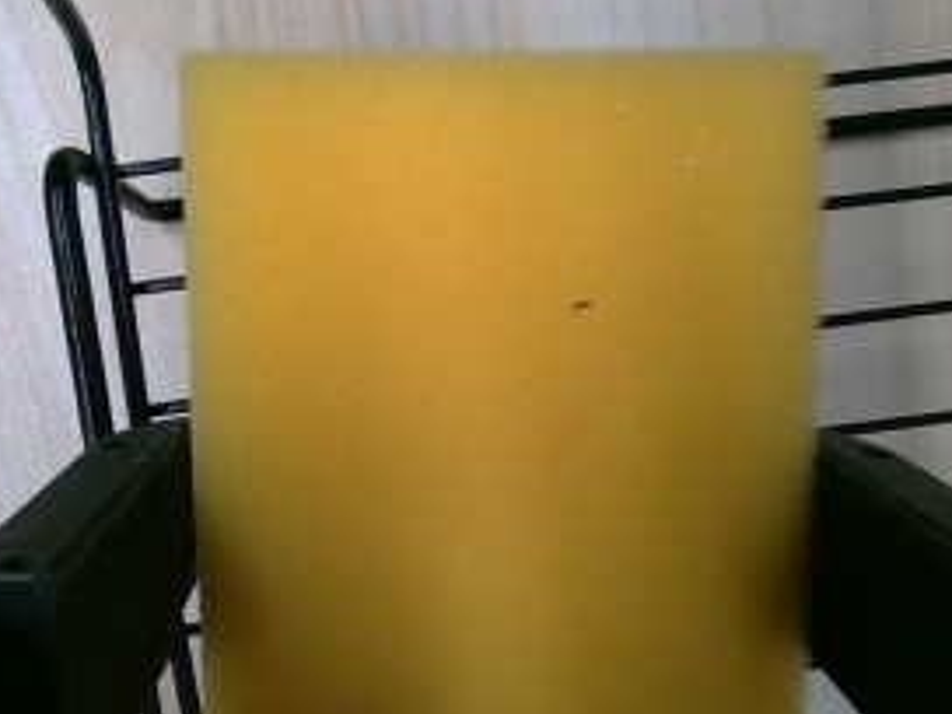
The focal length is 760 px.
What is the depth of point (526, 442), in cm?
6.9
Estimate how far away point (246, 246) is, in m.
0.07
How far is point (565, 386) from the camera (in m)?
0.07
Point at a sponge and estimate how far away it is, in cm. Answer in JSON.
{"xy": [505, 337], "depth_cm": 6.7}
